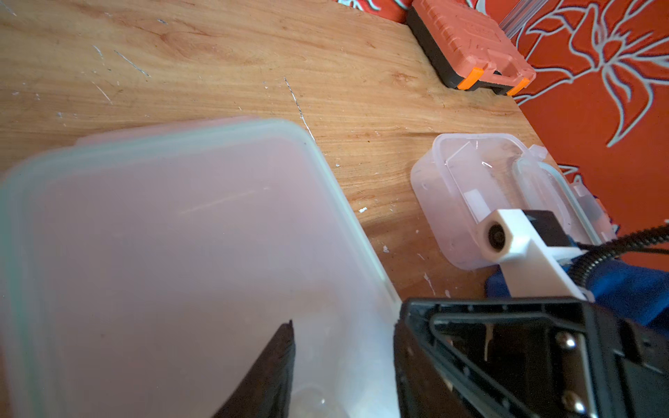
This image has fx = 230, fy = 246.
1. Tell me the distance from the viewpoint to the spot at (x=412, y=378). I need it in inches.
2.7 inches
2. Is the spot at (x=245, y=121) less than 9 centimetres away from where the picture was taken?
nope
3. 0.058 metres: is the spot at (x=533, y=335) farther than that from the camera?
yep
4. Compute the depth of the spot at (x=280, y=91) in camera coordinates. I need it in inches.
10.3 inches
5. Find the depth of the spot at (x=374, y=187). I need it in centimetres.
26.0 centimetres
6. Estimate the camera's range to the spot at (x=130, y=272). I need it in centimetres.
14.6 centimetres
